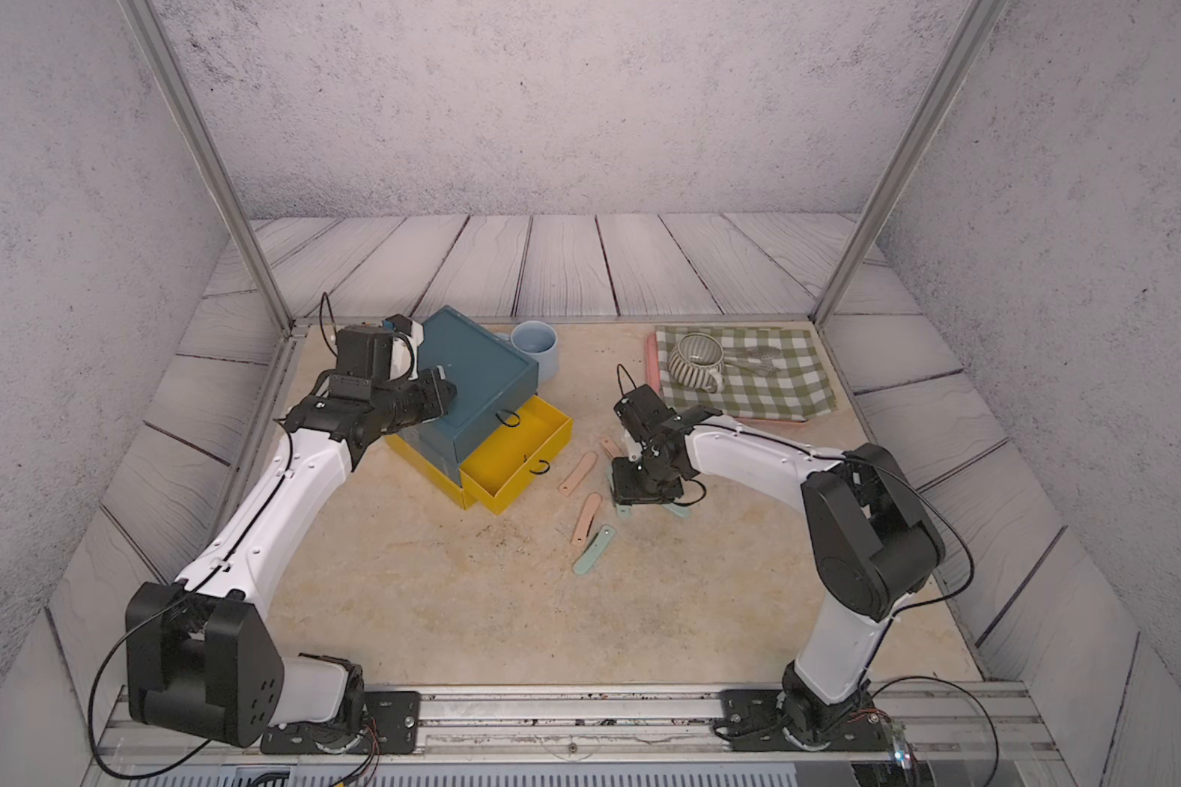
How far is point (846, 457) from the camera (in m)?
0.530
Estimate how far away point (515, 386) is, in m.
0.839
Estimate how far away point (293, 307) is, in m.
1.253
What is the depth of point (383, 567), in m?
0.888
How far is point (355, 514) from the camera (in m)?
0.951
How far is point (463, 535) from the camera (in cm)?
92.1
